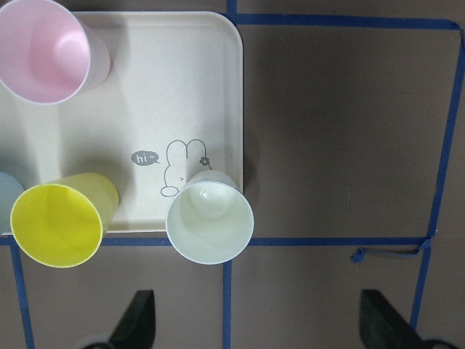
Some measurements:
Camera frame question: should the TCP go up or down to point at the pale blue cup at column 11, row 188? up
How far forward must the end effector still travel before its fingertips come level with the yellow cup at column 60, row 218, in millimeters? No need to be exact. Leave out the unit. 174
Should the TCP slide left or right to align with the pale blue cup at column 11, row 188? left
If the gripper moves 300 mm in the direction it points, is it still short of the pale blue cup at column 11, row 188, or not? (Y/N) N.
